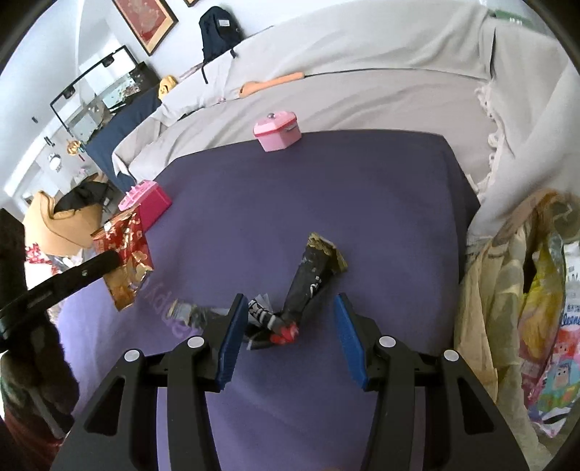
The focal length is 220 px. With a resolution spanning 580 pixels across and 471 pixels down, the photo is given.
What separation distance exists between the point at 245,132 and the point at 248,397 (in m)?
0.543

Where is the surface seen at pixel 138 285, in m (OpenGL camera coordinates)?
(-0.131, -0.036, -0.159)

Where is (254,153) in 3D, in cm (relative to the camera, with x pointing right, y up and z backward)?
(-5.4, 13.5, -31.3)

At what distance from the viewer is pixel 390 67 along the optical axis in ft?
1.640

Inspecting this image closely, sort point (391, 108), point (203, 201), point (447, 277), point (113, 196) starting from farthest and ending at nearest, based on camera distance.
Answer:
point (113, 196) → point (391, 108) → point (203, 201) → point (447, 277)

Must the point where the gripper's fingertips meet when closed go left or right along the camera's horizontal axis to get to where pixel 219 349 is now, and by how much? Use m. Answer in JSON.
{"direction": "left", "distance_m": 0.027}

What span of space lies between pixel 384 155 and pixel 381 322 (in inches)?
6.56

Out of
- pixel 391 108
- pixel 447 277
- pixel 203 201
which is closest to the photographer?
pixel 447 277

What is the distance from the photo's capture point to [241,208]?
0.746 ft

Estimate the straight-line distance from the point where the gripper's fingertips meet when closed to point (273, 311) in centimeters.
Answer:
1.6

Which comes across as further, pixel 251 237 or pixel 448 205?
pixel 251 237

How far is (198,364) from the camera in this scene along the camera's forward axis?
0.066 meters

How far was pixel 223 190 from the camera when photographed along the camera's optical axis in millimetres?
271

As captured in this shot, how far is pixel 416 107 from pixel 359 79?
262 mm

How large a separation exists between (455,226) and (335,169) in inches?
4.98

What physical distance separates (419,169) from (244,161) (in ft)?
0.764

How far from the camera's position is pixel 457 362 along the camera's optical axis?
0.184ft

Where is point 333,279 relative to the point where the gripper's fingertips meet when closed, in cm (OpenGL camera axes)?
(2.6, 1.4, -0.9)

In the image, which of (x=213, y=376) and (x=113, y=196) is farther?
(x=113, y=196)

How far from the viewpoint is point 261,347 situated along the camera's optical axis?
0.118 metres

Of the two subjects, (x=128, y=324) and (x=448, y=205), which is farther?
(x=128, y=324)

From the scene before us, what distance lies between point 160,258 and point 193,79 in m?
1.463

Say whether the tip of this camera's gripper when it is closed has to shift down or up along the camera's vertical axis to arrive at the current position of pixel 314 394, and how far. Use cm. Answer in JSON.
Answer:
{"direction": "down", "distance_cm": 4.2}

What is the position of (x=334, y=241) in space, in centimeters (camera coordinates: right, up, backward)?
(3.1, 0.2, -15.7)

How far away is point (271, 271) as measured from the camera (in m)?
0.160

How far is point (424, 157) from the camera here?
178mm

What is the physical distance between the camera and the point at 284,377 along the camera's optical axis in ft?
0.355
